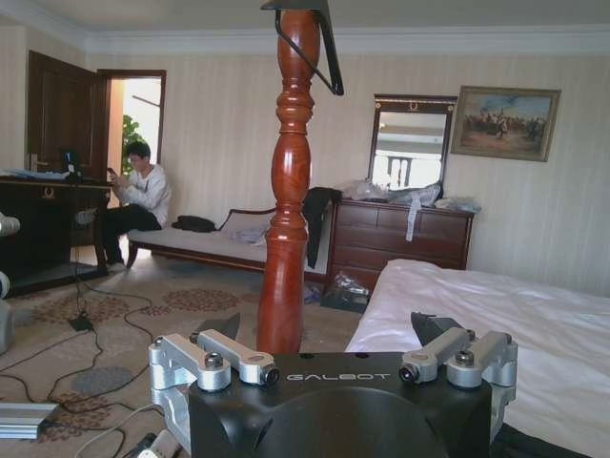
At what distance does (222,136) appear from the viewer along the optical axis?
412.2 centimetres

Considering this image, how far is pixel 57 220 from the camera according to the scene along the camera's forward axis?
2.865m

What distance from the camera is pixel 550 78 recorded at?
3257mm

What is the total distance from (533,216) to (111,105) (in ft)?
15.950

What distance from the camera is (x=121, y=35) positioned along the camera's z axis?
4354 millimetres

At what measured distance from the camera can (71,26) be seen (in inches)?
168.22

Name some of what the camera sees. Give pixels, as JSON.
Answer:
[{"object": "red-brown clothes hanger", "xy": [284, 210]}]

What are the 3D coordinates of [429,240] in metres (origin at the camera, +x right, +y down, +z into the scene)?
(1.031, 0.055, 3.160)

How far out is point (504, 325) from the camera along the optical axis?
964 millimetres

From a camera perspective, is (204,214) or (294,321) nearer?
(294,321)

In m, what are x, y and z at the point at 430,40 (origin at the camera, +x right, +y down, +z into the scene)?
(1.156, -1.812, 3.489)

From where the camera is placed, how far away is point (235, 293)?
10.489ft

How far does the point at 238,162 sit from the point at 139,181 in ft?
3.382

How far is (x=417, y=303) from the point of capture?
107.3 cm

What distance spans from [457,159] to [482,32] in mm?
1145

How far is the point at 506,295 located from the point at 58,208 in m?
3.033

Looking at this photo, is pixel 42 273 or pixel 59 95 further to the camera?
pixel 59 95

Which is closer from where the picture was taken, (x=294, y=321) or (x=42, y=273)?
(x=294, y=321)
